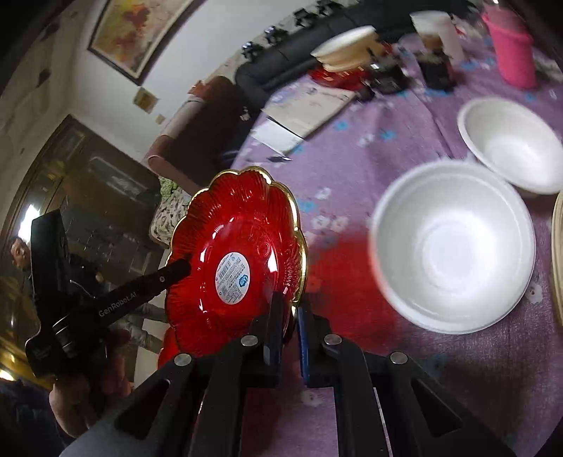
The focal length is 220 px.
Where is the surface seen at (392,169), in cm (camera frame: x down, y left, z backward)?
(-8.6, -12.7, -22.7)

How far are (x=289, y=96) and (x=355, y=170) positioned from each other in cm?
39.8

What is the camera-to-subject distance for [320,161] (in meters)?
0.316

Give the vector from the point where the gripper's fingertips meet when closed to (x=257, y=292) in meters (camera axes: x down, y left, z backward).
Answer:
(0.003, 0.023, -0.031)

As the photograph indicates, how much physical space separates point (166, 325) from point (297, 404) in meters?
2.277

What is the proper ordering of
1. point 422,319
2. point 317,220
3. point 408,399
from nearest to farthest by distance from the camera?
point 408,399
point 422,319
point 317,220

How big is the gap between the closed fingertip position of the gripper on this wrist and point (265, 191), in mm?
82

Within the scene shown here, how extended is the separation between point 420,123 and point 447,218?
0.533 feet

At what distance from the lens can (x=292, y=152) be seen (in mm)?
372

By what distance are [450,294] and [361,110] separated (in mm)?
322

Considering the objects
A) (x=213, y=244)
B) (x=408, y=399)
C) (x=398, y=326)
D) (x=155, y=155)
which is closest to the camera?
(x=408, y=399)

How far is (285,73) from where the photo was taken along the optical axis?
3.667 ft

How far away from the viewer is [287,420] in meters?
0.166

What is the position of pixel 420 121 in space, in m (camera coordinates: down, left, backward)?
(-0.167, -0.186, -0.224)

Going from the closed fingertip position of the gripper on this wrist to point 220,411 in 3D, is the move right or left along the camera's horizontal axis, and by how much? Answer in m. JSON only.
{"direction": "left", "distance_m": 0.019}

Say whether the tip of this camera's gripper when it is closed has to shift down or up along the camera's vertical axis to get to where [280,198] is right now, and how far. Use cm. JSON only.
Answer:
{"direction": "up", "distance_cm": 6.6}

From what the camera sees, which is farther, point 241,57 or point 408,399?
point 241,57

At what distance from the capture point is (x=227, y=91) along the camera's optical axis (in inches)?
54.93

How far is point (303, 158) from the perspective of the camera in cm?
34.5

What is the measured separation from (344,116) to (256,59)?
136.2cm

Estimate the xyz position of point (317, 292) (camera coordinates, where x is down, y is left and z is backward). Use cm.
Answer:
(5.4, -3.2, -22.3)

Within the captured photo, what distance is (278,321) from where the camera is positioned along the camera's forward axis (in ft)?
0.293

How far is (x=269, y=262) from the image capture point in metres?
0.160

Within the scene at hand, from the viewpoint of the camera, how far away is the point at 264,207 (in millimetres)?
167

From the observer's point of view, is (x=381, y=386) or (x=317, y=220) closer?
(x=381, y=386)

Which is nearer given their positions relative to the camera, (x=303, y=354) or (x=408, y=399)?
(x=408, y=399)

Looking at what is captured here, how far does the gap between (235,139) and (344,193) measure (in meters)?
1.262
